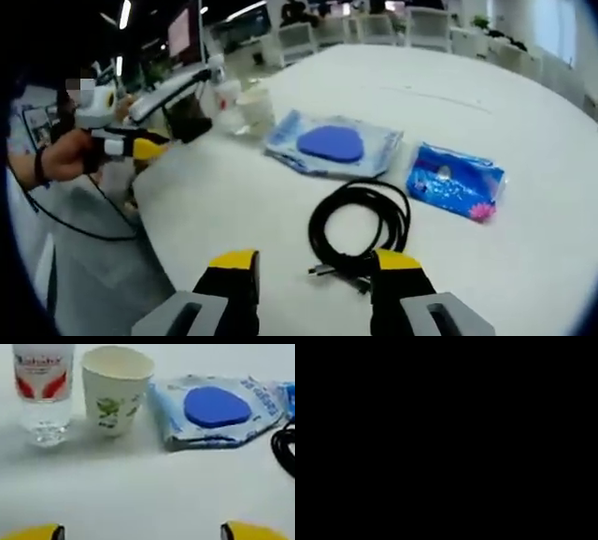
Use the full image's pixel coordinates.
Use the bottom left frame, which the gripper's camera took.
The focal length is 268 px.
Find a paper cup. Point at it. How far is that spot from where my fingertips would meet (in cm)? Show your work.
Where the fingertips would meet: at (138, 513), depth ~ 12.4 cm
Paper cup: at (116, 391), depth ~ 24.6 cm
Forward = object depth - fingertip depth = 24.6 - 12.4 = 12.2 cm
Right of the fingertips ~ -2.2 cm
Down from the fingertips ~ -6.8 cm
Total distance = sqrt(forward**2 + right**2 + down**2) = sqrt(12.2**2 + (-2.2)**2 + (-6.8)**2) = 14.1 cm
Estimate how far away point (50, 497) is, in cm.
21.6
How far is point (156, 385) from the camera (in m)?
0.362
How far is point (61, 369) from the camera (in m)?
0.210
